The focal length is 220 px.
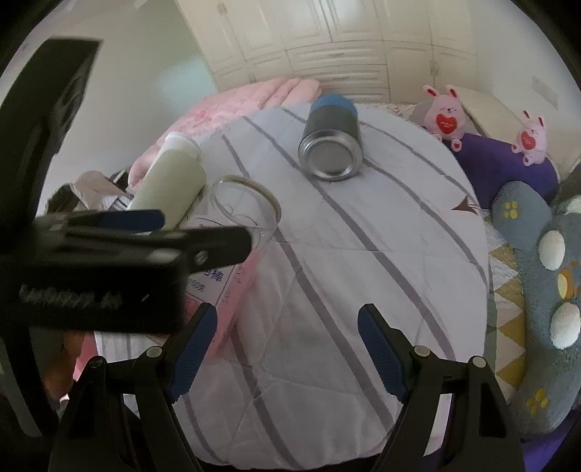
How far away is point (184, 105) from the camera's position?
7.414 feet

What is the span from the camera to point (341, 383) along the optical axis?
11.7 centimetres

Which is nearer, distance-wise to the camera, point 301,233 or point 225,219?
point 225,219

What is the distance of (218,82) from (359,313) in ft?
7.729

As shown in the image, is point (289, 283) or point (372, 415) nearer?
point (372, 415)

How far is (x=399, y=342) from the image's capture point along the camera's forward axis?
7.5 centimetres

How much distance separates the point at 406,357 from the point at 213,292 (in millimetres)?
107

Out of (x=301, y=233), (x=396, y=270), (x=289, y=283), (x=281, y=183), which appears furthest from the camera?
(x=281, y=183)

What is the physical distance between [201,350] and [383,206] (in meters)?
0.179

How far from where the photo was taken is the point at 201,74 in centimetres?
224.5

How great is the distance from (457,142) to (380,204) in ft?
1.415

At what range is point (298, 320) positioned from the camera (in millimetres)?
150

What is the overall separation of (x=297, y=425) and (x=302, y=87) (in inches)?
59.26

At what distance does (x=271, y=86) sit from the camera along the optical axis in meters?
1.105

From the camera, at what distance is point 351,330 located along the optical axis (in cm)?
13.6

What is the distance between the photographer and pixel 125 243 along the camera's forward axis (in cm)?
5.8

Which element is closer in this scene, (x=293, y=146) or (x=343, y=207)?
(x=343, y=207)

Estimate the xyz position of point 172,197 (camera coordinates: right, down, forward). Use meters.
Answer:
(-0.132, -0.059, 0.232)

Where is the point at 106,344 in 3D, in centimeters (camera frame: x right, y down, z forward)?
(-21.1, 11.3, 18.1)

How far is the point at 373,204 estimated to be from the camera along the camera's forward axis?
0.189 meters

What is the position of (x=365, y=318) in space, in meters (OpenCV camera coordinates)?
(0.038, 0.033, 0.098)

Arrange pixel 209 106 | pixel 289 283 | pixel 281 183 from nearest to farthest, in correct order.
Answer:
pixel 289 283 < pixel 281 183 < pixel 209 106

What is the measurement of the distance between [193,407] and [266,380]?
0.066 meters
